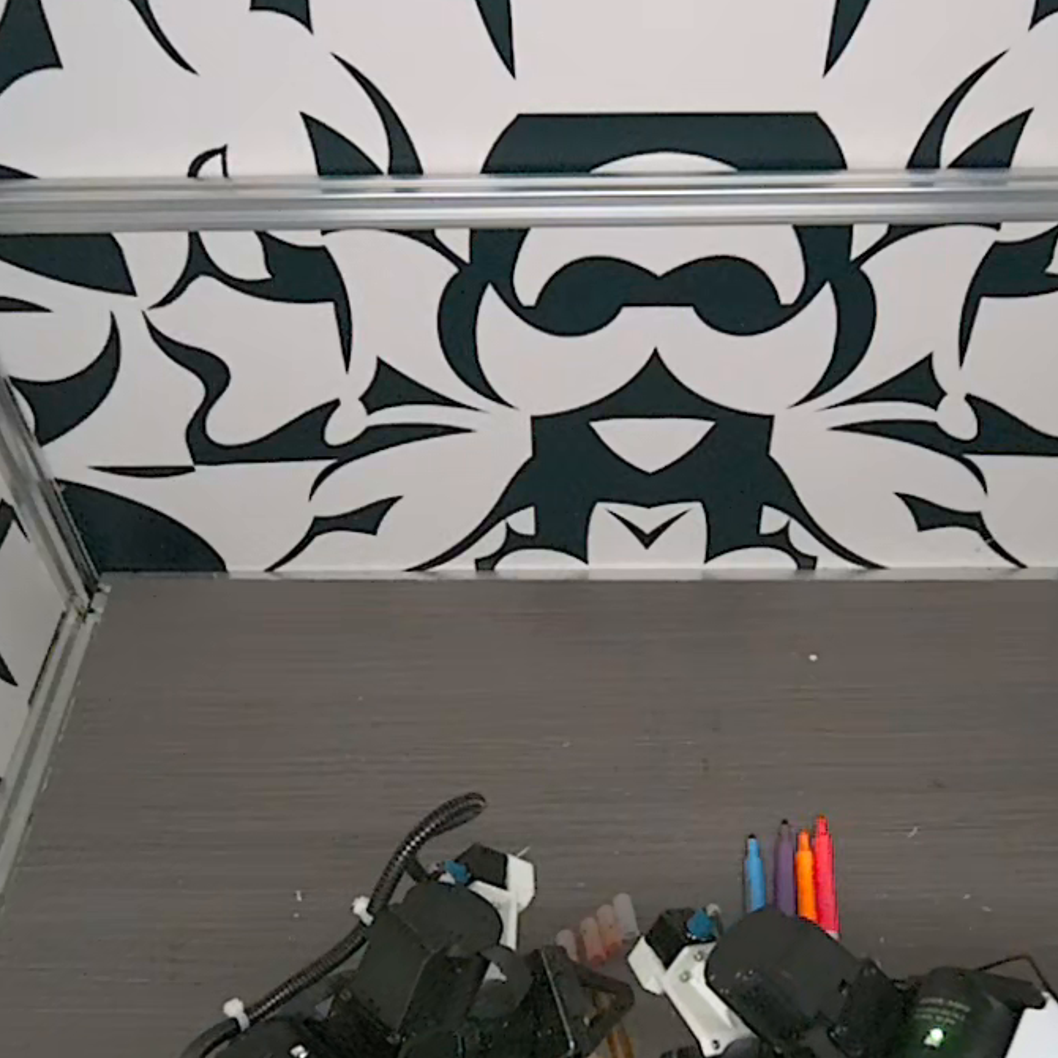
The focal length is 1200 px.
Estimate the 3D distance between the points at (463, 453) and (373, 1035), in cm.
68.3
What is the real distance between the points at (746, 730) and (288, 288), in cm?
55.9
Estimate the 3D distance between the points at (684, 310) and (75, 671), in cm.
69.5
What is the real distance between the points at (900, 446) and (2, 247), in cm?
81.9
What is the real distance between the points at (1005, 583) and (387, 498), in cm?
64.6
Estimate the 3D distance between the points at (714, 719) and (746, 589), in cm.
19.5
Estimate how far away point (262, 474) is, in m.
1.17
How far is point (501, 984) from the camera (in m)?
0.71
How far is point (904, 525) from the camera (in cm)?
122.7
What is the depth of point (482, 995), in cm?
69.9
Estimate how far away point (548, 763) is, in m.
1.09
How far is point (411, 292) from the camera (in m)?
1.03
